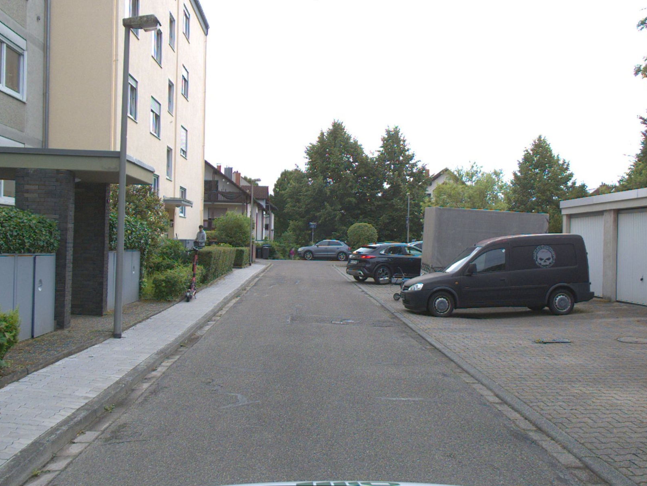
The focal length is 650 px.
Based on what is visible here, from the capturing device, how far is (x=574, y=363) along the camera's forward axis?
8.29 meters

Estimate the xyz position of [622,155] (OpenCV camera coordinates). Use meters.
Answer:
(11.70, -3.24, 25.69)

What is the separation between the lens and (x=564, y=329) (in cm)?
1172

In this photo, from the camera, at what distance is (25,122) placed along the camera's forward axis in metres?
18.1

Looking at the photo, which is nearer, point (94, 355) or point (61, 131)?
point (94, 355)

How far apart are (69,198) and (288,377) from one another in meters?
4.66

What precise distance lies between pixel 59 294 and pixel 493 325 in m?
7.82

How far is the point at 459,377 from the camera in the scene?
24.4 ft

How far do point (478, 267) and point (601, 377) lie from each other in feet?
22.7

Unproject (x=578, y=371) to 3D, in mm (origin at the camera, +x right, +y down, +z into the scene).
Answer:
(3033, 1459, 7817)

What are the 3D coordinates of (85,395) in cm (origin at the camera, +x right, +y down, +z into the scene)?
(-222, 135, 605)

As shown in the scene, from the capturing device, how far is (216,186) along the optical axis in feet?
224

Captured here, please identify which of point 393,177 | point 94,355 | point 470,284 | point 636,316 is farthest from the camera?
point 393,177

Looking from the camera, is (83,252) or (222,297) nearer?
(83,252)

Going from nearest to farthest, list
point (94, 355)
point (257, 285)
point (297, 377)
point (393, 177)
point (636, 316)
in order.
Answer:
1. point (297, 377)
2. point (94, 355)
3. point (636, 316)
4. point (257, 285)
5. point (393, 177)

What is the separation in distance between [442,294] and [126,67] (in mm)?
8231

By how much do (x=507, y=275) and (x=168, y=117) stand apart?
18.1m

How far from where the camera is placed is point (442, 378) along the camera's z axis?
7.34 meters

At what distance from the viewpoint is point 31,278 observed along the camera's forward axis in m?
8.61

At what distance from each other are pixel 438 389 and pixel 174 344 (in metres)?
4.23

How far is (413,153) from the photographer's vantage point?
56.6 meters

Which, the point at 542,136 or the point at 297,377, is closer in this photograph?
the point at 297,377

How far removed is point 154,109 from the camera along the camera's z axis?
83.4 ft
